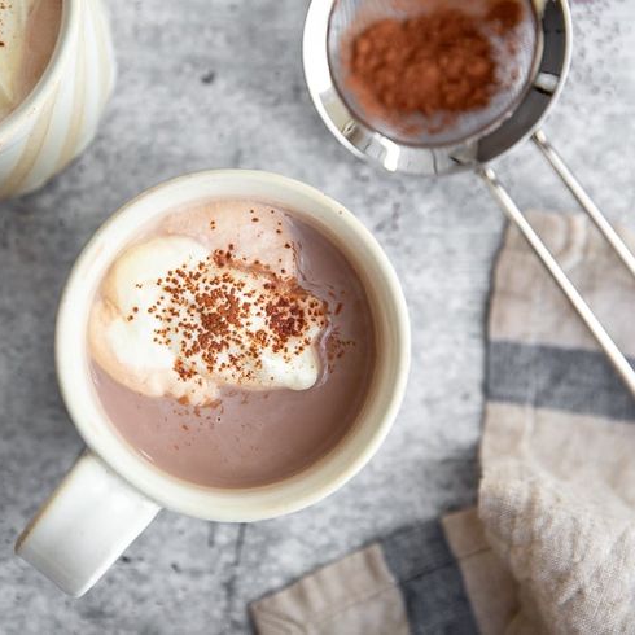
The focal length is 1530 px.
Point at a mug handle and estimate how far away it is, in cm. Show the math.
Position in the image: (84, 526)
Opposite edges: (43, 573), (125, 481)
Apparent size = √((125 - 43)² + (573 - 481)²) = 123 px
True size ≈ 3.1 cm
Depth = focal length × true size / apparent size = 1530 × 3.1 / 123 = 38.6 cm
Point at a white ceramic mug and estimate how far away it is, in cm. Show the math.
Position in the image: (121, 469)
Opposite edges: (43, 570), (354, 217)
Apparent size = √((354 - 43)² + (570 - 217)²) = 470 px
True size ≈ 12.0 cm
Depth = focal length × true size / apparent size = 1530 × 12.0 / 470 = 39.1 cm
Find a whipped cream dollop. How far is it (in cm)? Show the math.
Position in the image: (204, 320)
Opposite edges: (92, 310), (323, 331)
Apparent size = √((323 - 92)² + (331 - 310)²) = 232 px
True size ≈ 6.0 cm
Depth = focal length × true size / apparent size = 1530 × 6.0 / 232 = 39.6 cm
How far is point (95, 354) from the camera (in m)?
0.403
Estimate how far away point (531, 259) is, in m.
0.463
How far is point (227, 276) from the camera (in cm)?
39.5
